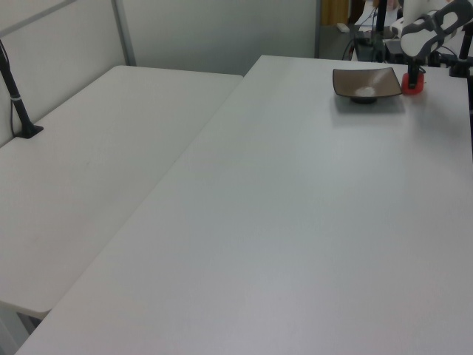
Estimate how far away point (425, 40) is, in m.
1.188
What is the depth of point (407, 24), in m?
1.323
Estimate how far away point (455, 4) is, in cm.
106.5
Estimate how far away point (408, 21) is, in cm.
131.0
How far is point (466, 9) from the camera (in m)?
1.049
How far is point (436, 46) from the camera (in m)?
1.224
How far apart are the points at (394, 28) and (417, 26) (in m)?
0.220
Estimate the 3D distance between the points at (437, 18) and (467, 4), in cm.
8.7
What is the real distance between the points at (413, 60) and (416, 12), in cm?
18.7
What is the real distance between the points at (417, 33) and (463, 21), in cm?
14.1
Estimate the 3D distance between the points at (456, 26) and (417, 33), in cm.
11.4
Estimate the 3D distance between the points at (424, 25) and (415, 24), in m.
0.062
